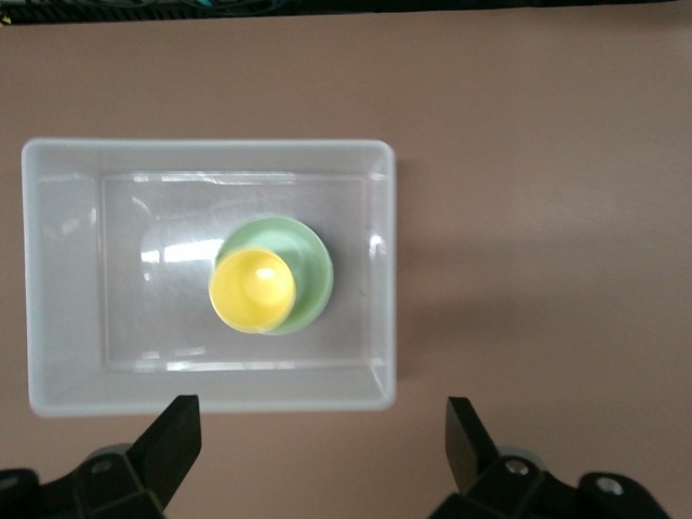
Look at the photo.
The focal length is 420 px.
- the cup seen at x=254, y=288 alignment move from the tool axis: Left by 7.5 cm, then up by 2.2 cm
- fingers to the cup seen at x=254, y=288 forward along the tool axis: 21.6 cm
